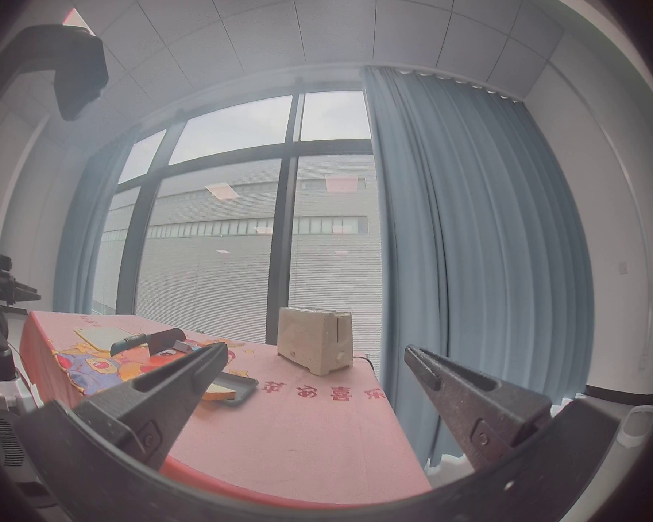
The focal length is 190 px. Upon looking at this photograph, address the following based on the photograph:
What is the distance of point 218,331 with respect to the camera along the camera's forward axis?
1090 millimetres

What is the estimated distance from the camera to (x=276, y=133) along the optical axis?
132.3cm

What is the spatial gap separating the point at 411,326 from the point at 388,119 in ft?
3.763

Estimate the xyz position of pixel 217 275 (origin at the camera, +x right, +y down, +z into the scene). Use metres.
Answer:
(-0.735, 0.102, 1.164)

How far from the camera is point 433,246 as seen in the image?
758 millimetres

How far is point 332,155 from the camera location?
1227 millimetres

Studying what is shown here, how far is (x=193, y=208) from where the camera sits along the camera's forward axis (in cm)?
129.5

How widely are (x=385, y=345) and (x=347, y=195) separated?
884 mm

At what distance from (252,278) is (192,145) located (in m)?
1.558

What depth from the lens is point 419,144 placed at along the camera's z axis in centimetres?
92.4

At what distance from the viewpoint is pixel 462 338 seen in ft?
2.455

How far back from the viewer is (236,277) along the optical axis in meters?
1.149

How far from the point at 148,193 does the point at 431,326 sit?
238.9 centimetres

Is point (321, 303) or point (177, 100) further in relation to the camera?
point (177, 100)

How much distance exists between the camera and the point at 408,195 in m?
0.826

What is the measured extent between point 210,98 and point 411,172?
87.21 inches

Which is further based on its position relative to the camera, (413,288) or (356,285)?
(356,285)

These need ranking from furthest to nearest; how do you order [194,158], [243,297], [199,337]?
[194,158], [243,297], [199,337]

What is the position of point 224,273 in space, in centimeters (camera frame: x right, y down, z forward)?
(-67.5, 8.5, 116.1)

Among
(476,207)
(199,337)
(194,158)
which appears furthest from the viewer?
(194,158)

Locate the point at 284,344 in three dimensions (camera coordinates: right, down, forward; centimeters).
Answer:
(-12.7, 25.4, 54.0)

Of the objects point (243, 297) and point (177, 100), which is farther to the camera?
point (177, 100)

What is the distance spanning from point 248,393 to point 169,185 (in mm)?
1997
